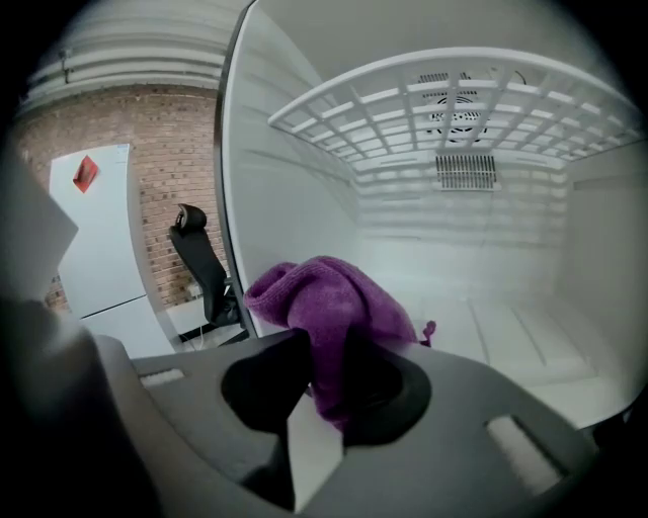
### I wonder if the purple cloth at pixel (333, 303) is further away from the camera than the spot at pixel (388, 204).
no

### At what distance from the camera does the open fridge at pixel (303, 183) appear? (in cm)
14.4 centimetres

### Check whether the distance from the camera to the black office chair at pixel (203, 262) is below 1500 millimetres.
yes

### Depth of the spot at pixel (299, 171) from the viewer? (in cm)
13.7 centimetres

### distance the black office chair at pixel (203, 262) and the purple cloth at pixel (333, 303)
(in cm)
104.2 centimetres

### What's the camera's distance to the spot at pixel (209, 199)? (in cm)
112.4 centimetres

